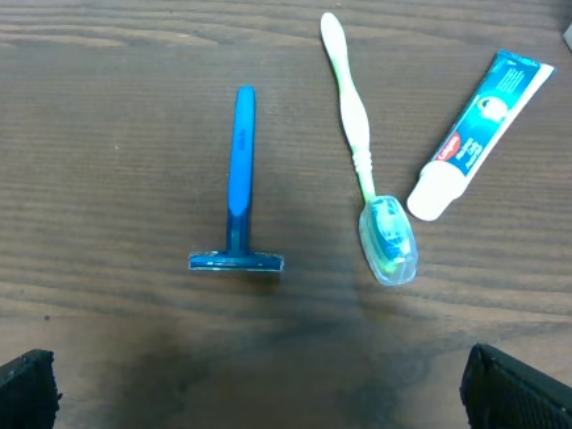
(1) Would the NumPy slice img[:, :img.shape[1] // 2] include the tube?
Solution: No.
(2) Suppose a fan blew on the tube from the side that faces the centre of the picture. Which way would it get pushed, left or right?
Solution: Right.
